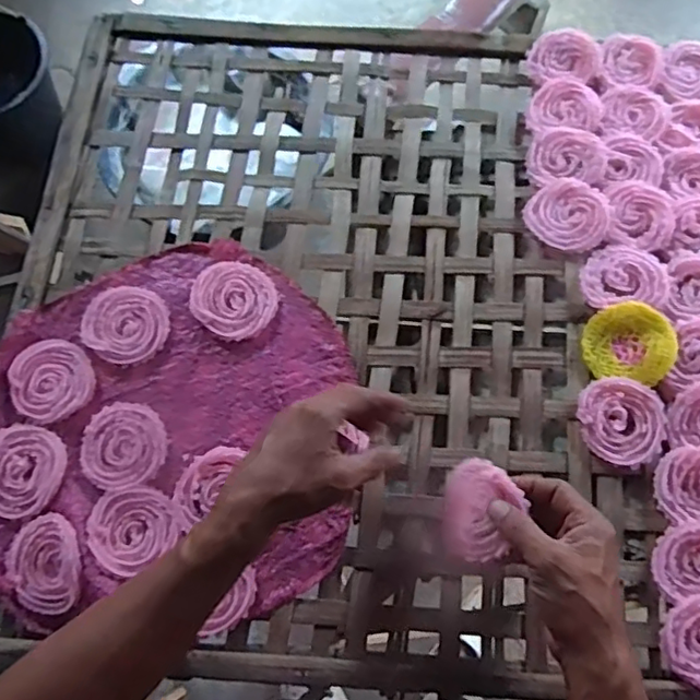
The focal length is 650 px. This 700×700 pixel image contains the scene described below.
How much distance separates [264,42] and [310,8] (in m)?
1.294

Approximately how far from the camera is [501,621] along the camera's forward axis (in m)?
0.494

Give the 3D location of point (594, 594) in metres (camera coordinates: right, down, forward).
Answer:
(0.157, 0.157, 0.398)

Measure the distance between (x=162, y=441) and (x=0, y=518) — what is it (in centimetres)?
14.2

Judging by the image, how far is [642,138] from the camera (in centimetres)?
63.9

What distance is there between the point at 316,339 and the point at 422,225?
0.499ft

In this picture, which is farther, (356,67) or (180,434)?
(356,67)

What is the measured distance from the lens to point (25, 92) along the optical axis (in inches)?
61.32

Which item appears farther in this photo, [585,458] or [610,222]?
[610,222]

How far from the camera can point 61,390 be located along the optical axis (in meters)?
0.586

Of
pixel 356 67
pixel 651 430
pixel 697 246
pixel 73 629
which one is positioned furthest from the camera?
pixel 356 67

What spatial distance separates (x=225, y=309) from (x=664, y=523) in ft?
1.375

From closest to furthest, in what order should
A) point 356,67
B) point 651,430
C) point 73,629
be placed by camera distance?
point 73,629, point 651,430, point 356,67

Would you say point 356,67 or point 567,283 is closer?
point 567,283

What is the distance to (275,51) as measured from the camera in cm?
71.4

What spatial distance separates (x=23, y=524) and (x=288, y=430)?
0.864 feet

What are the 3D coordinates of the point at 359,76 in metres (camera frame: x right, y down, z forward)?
(0.012, -0.278, 0.694)

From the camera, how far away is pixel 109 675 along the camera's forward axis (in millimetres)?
386

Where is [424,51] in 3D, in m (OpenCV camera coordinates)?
(0.080, -0.312, 0.708)

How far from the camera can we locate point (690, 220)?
0.596 m

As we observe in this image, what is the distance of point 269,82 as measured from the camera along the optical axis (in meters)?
0.704

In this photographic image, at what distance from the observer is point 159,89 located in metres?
0.710

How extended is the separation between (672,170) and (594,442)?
0.286m
